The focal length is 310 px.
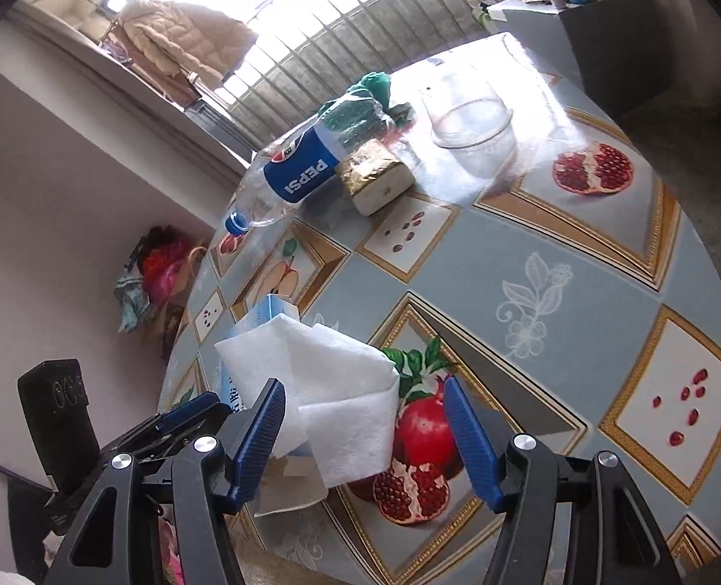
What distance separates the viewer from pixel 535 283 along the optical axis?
0.477 feet

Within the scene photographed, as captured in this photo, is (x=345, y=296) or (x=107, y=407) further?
(x=107, y=407)

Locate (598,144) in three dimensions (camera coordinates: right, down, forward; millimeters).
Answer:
(166, -106, 149)

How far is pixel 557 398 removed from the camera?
11.2cm

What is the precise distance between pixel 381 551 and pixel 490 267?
0.171 m

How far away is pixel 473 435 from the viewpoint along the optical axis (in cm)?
7.8

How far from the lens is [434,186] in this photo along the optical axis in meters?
0.229

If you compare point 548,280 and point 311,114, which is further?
point 311,114

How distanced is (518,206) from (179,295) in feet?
4.067

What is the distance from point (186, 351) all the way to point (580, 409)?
434 mm

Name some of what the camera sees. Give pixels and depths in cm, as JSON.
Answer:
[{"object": "tissue", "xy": [337, 402], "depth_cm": 15.6}]

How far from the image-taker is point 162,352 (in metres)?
1.208

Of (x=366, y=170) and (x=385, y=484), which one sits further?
(x=366, y=170)

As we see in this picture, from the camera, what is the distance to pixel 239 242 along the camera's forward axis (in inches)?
16.98

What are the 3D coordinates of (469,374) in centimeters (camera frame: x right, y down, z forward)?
(5.5, 4.2, 14.6)

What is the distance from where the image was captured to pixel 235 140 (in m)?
1.525

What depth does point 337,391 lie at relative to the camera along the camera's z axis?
0.518 ft
